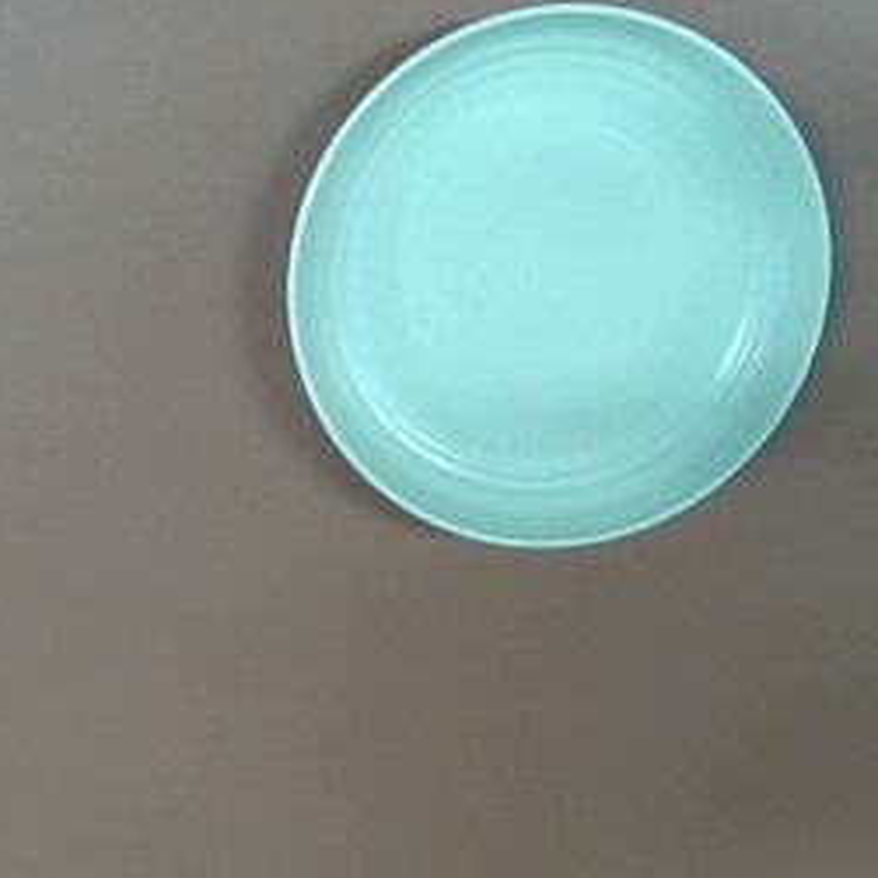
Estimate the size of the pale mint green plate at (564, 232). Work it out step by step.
Actual size: about 19.7 cm
Opposite edges: (557, 8), (557, 543)
Apparent size = 543 - 8 = 535 px
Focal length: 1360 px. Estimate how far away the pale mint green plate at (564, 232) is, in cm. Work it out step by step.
Depth = focal length * actual size / apparent size = 1360 * 19.7 / 535 = 50.1 cm
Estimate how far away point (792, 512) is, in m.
0.555
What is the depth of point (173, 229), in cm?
50.7
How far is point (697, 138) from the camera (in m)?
0.501
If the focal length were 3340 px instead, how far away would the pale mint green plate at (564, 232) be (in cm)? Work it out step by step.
Depth = focal length * actual size / apparent size = 3340 * 19.7 / 535 = 123.0 cm
